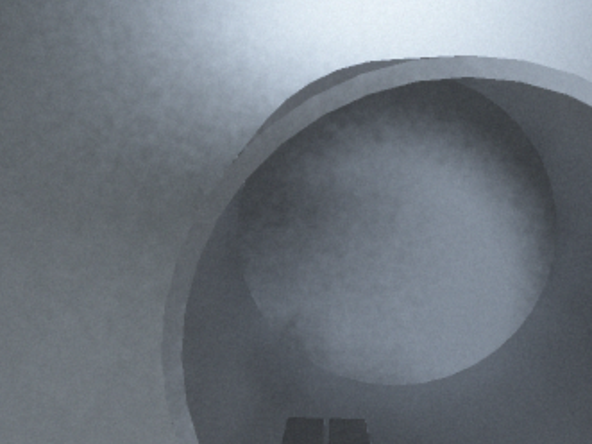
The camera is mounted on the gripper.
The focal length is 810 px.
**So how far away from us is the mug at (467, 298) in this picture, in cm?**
21.1

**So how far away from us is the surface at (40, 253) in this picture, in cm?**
21.5

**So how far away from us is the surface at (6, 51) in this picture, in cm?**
20.4

